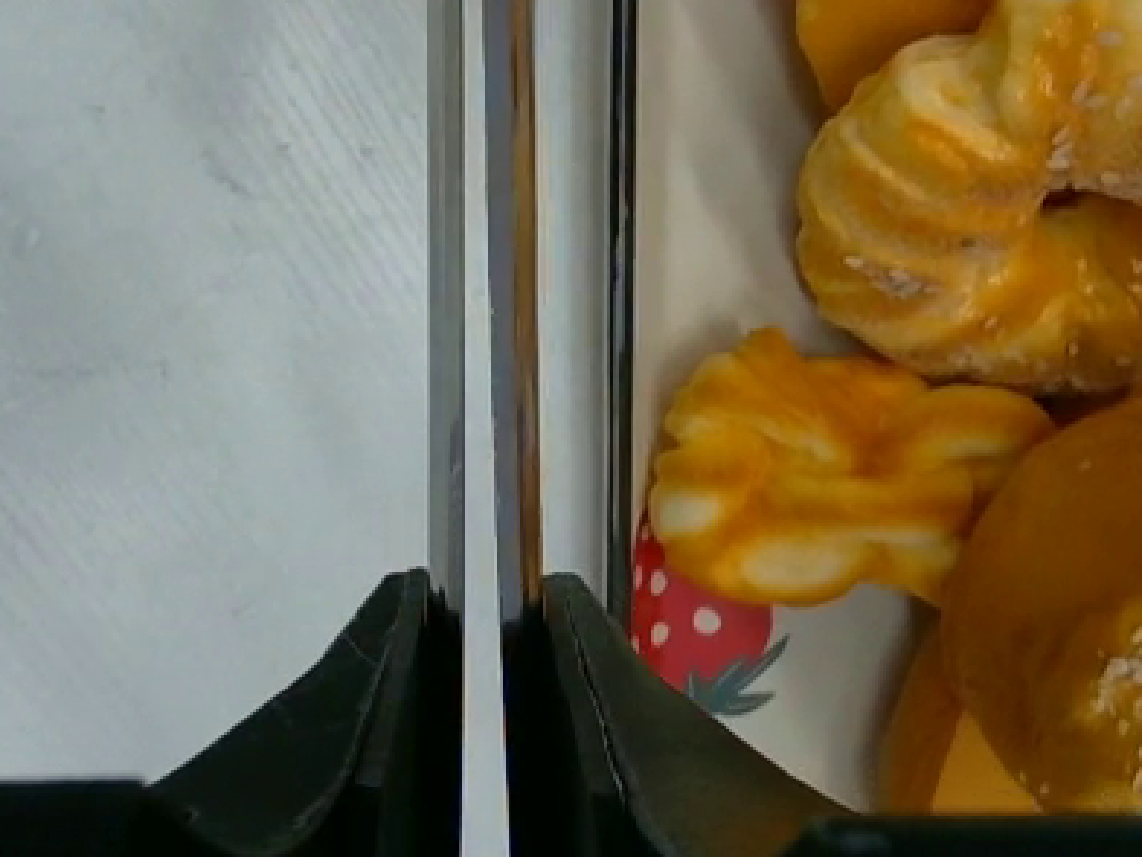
Suppose you stand behind the camera facing the same way. Which shoulder, right or left, is the round bun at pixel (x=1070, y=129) farther from? -> left
Which side of centre would the round bun appear on in a copy of this photo wrongly mirrored left-to-right twice, left or right? -> right
